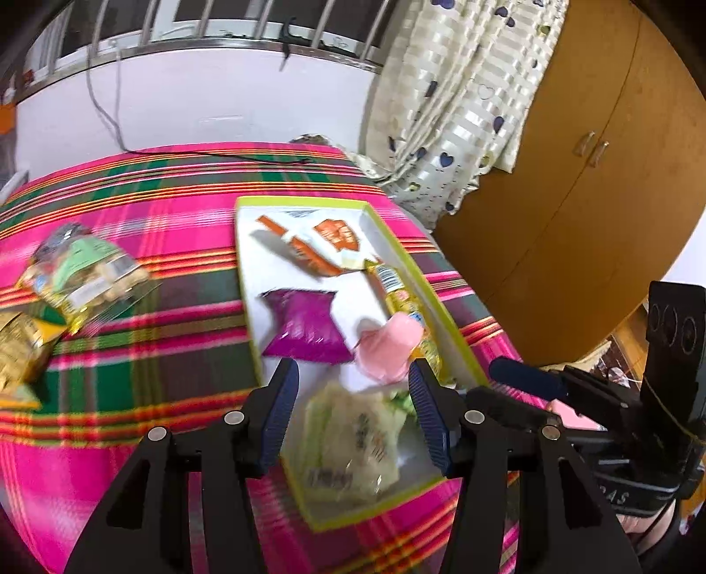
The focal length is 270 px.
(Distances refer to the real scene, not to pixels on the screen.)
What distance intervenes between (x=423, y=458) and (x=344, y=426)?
0.225 ft

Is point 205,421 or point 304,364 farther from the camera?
point 304,364

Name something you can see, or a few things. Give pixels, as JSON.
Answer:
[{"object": "tray", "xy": [446, 309]}]

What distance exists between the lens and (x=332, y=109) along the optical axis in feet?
1.95

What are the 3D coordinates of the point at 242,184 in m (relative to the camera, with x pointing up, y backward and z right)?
(0.153, -0.327, -0.147)

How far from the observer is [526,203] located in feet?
2.36

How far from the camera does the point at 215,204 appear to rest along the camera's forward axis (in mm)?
280

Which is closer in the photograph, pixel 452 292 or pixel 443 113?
pixel 452 292

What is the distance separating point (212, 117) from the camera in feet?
1.56

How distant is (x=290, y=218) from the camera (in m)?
0.21

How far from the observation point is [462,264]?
0.99 m

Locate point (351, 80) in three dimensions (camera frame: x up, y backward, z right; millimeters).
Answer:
(566, -543, 1)

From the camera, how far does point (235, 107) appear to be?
485 mm

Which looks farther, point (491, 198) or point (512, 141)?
point (491, 198)

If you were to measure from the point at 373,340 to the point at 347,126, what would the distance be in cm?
68.2

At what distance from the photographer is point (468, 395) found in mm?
124

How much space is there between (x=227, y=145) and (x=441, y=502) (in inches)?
22.58

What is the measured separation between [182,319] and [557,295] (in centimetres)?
93.9
